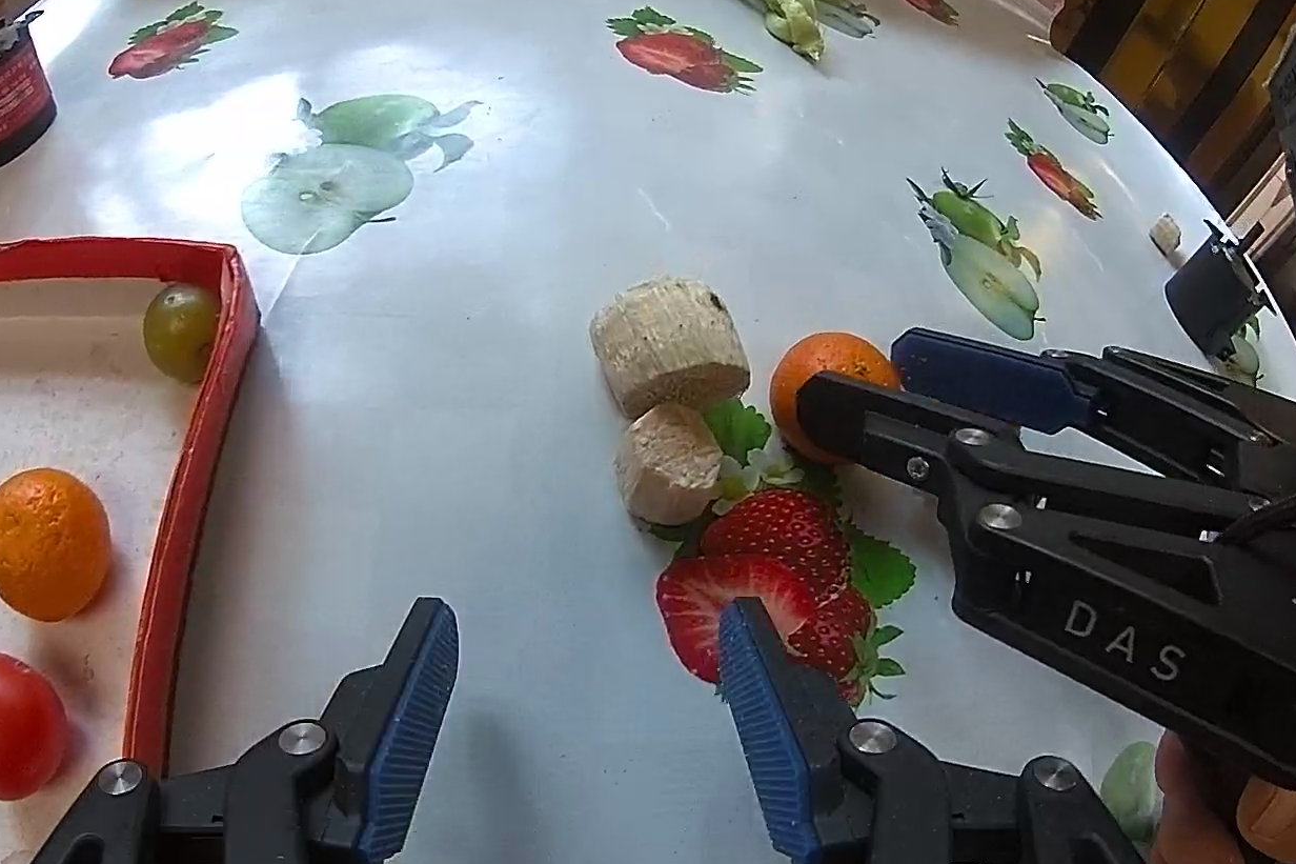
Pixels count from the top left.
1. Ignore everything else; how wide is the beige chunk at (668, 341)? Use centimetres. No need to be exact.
3
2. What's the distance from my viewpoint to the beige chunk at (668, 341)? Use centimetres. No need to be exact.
15
